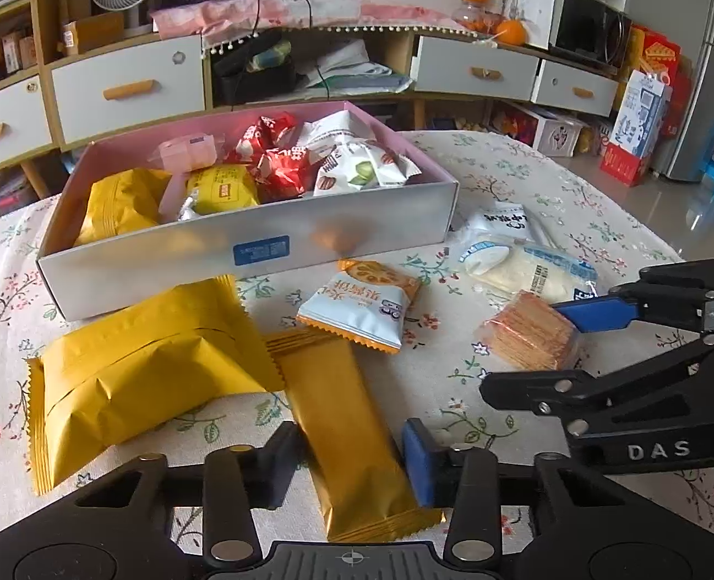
> What's the distance to the surface at (x=87, y=432) from the camera position? No need to be exact.
125 mm
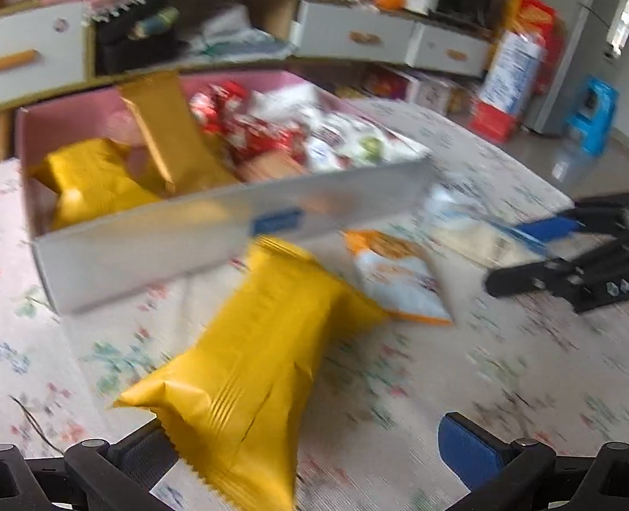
> What's the distance to the surface at (x=445, y=17) from the camera position? No need to be exact.
1292 mm
